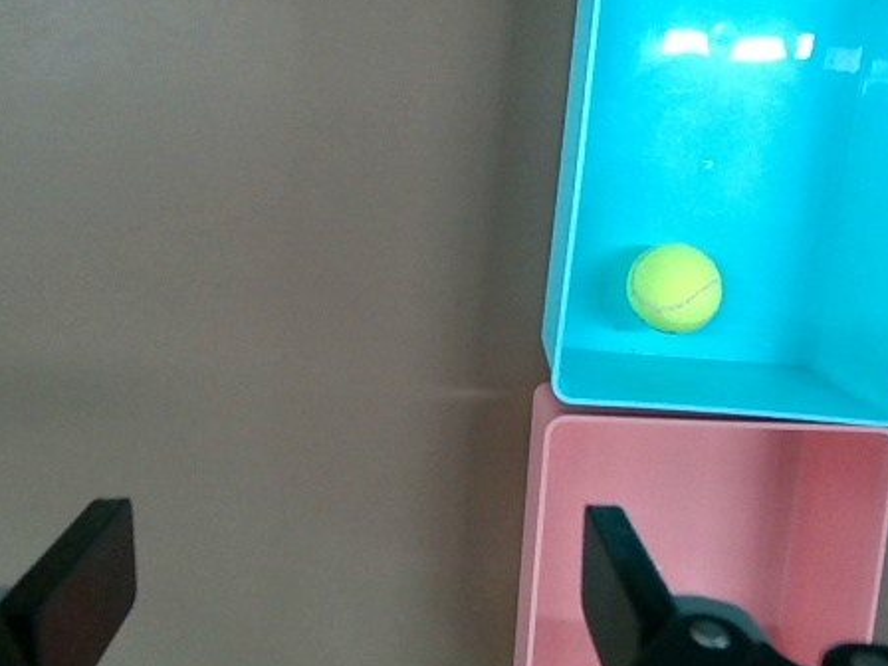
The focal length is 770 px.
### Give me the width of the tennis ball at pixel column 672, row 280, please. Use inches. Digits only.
2.5

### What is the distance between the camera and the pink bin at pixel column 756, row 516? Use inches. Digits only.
24.6

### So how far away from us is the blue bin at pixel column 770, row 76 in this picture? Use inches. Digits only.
22.8

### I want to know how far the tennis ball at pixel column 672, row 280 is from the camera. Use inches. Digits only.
21.3

